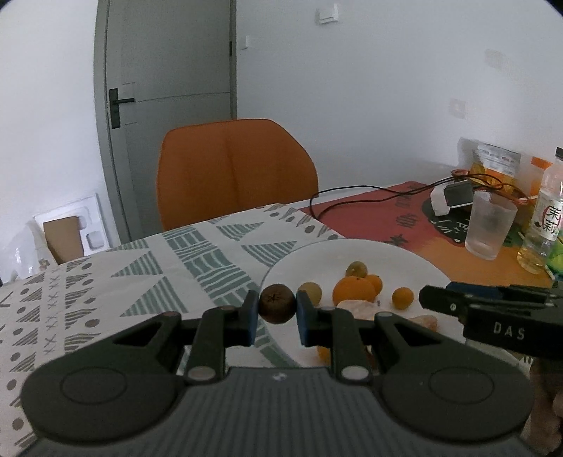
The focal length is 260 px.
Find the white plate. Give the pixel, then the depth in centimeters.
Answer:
(415,256), 28.5 centimeters

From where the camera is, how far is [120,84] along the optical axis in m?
1.085

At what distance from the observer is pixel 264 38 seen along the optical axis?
112.7 centimetres

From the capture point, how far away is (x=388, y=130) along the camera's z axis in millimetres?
779

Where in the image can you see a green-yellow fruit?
(309, 293)

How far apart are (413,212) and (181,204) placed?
52.8 cm

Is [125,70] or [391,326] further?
[125,70]

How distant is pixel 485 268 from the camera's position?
1.066 ft

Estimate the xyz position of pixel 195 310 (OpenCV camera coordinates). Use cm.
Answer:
(-8.9, 8.1, 26.1)

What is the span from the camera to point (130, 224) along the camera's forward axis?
1.439m

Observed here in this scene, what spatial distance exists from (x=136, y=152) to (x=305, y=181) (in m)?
1.113

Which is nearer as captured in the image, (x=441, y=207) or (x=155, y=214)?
(x=441, y=207)

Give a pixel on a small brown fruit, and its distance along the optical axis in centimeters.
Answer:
(277,308), 13.3 centimeters

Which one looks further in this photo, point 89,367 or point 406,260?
point 406,260

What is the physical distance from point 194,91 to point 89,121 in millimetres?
666

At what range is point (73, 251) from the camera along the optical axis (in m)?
1.200

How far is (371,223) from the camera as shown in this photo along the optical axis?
0.463 metres

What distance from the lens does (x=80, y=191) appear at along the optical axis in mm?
1181

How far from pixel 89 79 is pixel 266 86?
3.356ft

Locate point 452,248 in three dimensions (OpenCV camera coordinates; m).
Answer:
(0.300, 0.023, 0.381)
